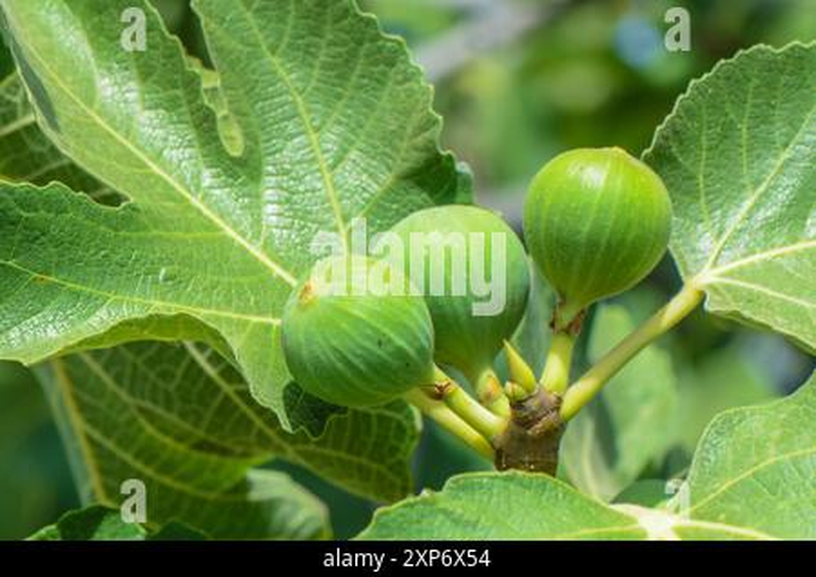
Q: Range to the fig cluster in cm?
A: 57.7 cm.
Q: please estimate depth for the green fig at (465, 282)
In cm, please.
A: 57.5 cm.
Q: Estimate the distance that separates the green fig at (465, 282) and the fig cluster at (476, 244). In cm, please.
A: 1.0 cm.
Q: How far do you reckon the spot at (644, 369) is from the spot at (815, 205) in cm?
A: 19.7 cm.
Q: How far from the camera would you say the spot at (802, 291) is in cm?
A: 60.2 cm.
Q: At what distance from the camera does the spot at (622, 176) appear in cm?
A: 57.8 cm.
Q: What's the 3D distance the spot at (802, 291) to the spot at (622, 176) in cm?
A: 6.2 cm.
